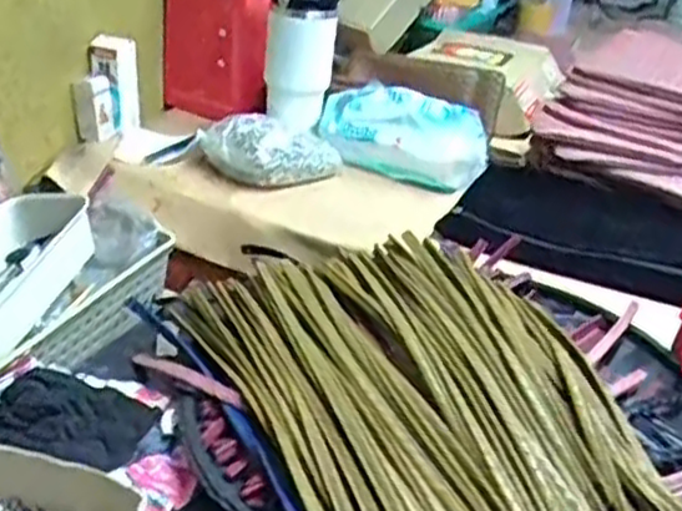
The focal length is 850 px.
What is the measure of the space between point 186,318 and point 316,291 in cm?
11.5

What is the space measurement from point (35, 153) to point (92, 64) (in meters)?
0.138

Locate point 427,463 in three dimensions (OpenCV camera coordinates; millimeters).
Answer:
(57, 138, 560)

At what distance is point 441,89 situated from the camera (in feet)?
4.230

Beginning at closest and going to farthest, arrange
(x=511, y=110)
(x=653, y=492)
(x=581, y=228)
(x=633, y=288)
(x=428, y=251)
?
(x=653, y=492) → (x=428, y=251) → (x=633, y=288) → (x=581, y=228) → (x=511, y=110)

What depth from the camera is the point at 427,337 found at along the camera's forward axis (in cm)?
65.7

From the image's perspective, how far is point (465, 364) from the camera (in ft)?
2.066

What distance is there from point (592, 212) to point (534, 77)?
0.390m

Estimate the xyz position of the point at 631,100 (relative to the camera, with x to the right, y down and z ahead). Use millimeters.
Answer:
(367, -196, 1057)

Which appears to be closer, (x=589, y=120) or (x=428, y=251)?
(x=428, y=251)

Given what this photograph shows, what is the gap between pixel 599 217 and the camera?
103.6cm

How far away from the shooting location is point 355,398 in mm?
614

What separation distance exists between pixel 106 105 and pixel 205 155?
0.492ft

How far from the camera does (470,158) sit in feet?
3.522

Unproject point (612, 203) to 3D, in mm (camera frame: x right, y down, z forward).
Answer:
(339, -65, 1045)

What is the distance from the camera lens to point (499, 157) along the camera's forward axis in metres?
1.125

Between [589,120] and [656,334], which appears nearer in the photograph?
[656,334]

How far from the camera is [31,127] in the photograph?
102.7 centimetres

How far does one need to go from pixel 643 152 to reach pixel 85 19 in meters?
0.714

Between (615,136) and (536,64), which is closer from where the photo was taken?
(615,136)

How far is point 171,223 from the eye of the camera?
39.37 inches

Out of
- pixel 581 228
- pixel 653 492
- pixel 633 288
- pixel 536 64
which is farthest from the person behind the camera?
pixel 536 64

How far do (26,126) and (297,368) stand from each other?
55.5 cm
